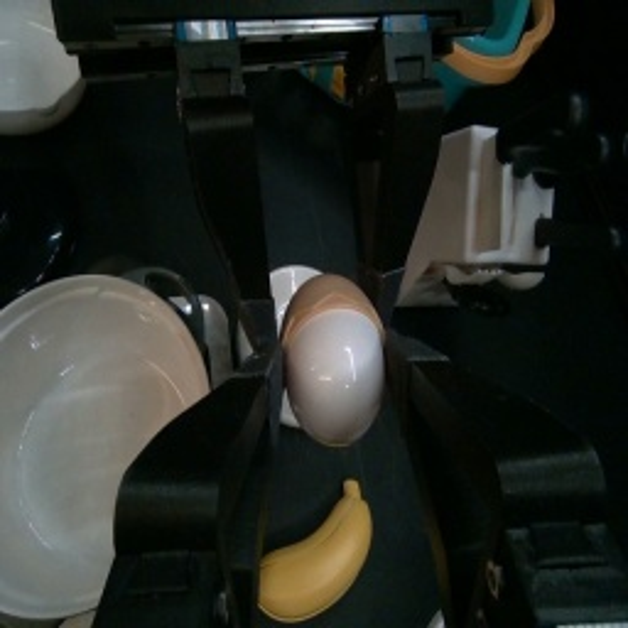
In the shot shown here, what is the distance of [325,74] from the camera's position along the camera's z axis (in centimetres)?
38.8

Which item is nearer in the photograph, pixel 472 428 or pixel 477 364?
pixel 472 428

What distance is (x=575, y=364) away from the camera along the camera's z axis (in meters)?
0.40

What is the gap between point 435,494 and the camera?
11.0 cm

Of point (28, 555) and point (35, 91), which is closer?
point (28, 555)

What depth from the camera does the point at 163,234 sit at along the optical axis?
32.4 centimetres

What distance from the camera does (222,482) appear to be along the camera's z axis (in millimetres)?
74

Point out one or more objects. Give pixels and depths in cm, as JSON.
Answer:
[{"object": "banana", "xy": [320, 565], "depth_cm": 24.2}]

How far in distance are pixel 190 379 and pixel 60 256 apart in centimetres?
14.2

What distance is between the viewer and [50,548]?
194 mm

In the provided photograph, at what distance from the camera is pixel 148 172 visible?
339 mm

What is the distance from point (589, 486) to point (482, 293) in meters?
0.23

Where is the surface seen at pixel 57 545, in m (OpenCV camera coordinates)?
(-0.132, 0.089, 0.197)

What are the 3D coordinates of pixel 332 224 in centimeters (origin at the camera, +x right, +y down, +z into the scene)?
(1.9, -6.6, 37.5)

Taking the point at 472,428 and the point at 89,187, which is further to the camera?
the point at 89,187

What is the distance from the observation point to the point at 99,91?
351mm

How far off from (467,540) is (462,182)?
0.20 meters

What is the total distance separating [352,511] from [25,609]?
182 mm
